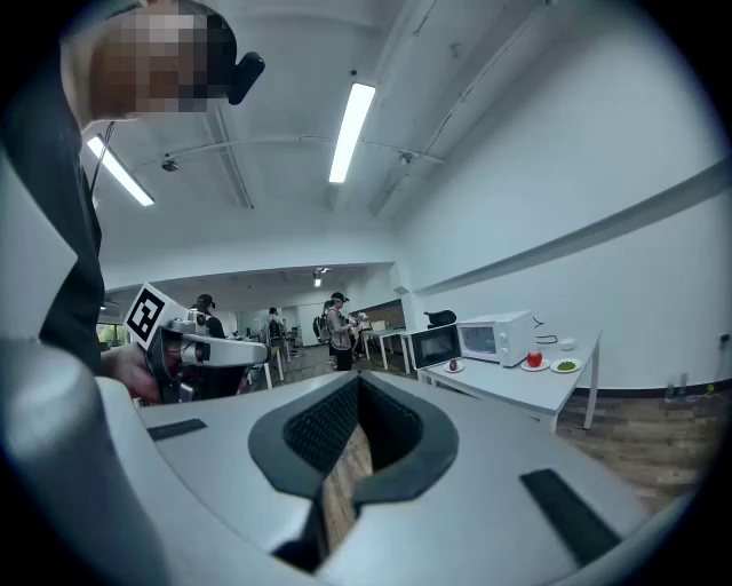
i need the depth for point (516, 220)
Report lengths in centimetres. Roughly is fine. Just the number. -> 134
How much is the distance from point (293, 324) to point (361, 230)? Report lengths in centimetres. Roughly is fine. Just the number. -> 346
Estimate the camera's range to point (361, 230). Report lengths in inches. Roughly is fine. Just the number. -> 132
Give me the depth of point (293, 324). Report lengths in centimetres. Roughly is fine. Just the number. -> 496
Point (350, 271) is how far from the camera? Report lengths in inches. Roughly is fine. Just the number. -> 213
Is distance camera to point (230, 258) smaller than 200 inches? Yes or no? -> yes
